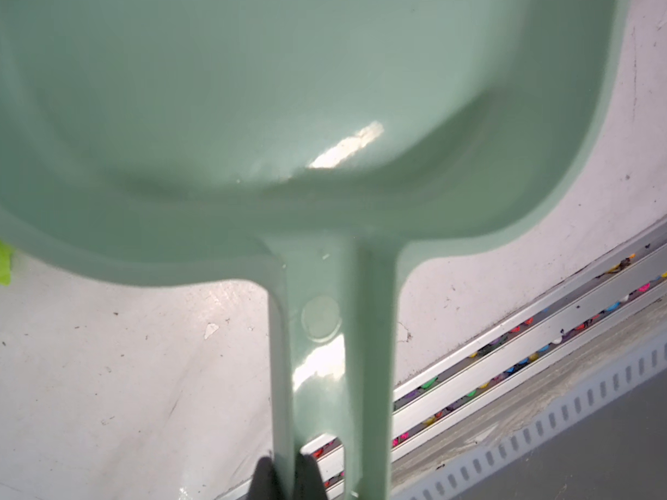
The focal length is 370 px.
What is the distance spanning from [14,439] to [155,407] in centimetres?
7.1

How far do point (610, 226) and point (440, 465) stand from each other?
186mm

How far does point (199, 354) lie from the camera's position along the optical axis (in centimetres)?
18.2

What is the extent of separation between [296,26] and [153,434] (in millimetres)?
197

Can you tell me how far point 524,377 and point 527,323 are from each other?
0.142 feet

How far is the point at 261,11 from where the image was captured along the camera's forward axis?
0.327 feet

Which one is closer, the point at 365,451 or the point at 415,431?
the point at 365,451

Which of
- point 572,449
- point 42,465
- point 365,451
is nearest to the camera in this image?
point 365,451

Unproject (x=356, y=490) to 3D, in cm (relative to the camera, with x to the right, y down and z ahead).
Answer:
(0.5, 5.5, 8.7)

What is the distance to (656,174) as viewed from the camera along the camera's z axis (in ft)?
0.786

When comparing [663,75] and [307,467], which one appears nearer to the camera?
[307,467]

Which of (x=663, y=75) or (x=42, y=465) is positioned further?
(x=663, y=75)

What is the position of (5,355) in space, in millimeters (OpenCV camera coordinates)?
(-152, 46, 150)

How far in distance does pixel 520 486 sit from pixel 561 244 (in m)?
0.207

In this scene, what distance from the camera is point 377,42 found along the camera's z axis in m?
0.110

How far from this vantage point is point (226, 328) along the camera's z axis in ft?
0.597

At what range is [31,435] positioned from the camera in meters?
0.166

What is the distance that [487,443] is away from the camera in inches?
11.11

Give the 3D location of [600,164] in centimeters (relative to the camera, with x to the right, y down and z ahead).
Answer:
(14.3, -4.3, 22.4)

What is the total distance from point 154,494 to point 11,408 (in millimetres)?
94

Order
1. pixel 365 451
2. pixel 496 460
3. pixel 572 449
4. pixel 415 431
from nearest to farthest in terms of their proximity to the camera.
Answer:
pixel 365 451, pixel 415 431, pixel 496 460, pixel 572 449

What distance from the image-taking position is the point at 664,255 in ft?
0.892

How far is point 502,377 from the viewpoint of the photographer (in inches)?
10.64
